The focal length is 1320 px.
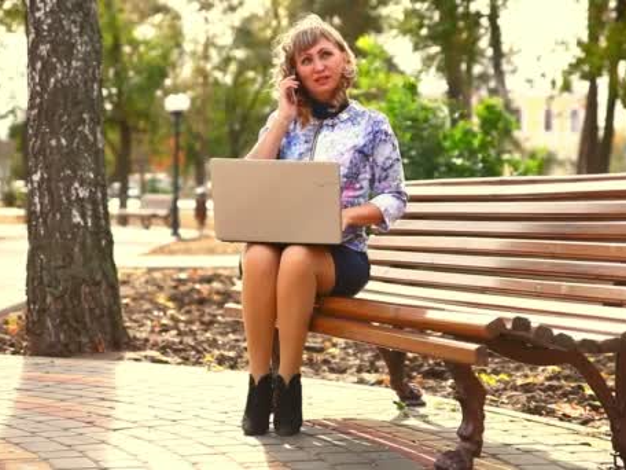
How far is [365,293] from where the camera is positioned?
578 centimetres

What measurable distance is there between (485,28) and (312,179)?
66.1 ft

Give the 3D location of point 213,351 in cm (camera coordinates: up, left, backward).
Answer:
(-75, 64, -854)

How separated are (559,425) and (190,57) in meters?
45.7

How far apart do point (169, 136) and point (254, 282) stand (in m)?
54.4

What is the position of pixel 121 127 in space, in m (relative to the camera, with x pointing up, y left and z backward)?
(3.93, 6.97, -48.25)

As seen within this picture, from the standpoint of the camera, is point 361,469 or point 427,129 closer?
point 361,469

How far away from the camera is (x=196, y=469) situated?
4.45 meters

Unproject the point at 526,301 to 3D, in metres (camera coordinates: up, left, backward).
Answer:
(-0.26, -0.82, -5.07)

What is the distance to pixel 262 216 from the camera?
4986 mm

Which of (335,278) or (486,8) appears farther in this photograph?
(486,8)

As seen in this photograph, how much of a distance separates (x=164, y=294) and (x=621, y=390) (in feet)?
26.6

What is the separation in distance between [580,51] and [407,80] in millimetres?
2067

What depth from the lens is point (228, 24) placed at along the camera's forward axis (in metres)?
49.5

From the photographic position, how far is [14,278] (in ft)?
46.3

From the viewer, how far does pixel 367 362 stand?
8451mm

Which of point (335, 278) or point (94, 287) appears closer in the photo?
point (335, 278)

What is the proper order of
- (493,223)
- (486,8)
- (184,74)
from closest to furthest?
(493,223) → (486,8) → (184,74)

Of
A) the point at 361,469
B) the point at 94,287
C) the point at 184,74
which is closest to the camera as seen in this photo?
the point at 361,469

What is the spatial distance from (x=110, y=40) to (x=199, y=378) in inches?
1622

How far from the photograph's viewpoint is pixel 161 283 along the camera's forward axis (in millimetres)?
14006

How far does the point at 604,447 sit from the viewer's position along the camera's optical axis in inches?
206

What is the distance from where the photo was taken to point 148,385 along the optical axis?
20.8ft
